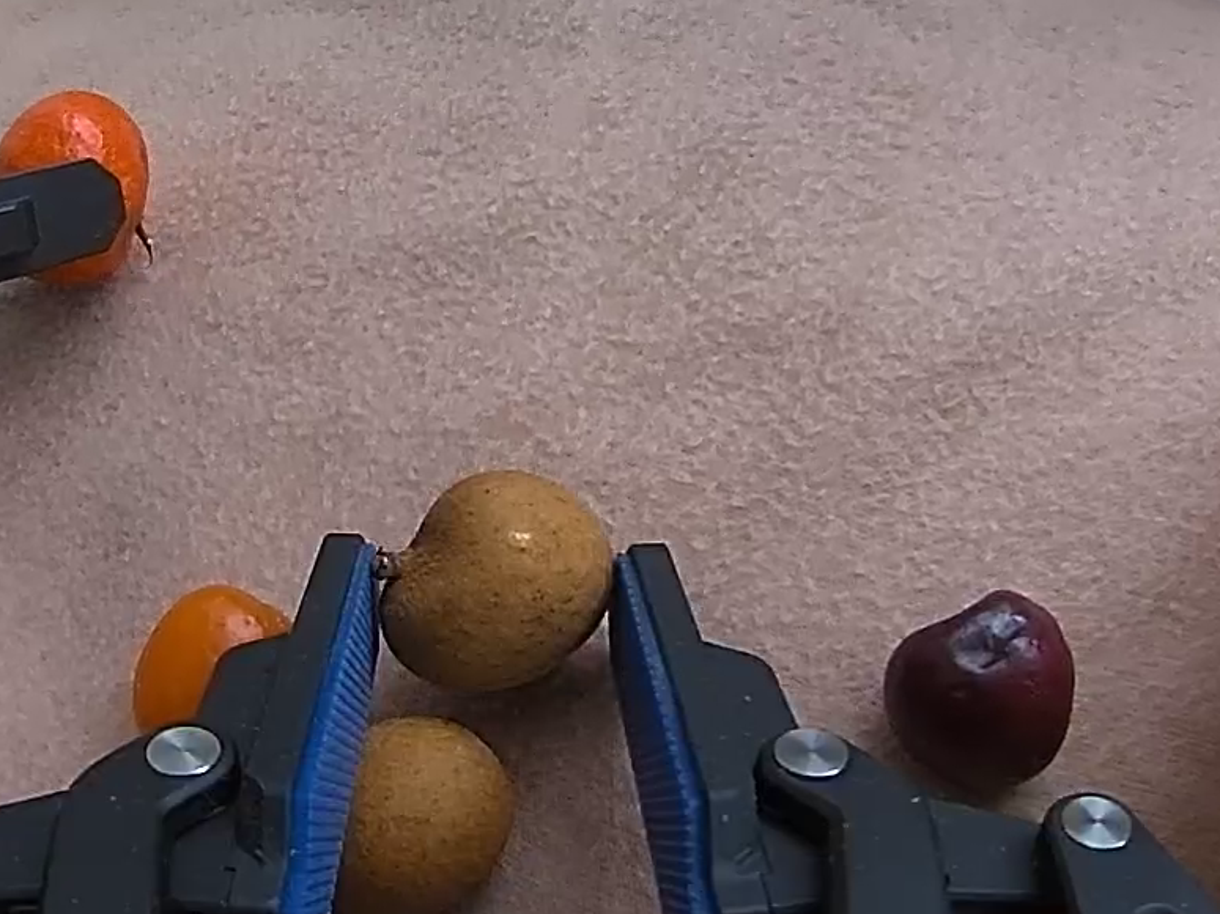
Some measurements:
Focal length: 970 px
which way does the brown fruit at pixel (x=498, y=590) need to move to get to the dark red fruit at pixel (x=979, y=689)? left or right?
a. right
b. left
a. right
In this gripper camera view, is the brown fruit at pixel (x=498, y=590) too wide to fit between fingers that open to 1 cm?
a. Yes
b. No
a. Yes
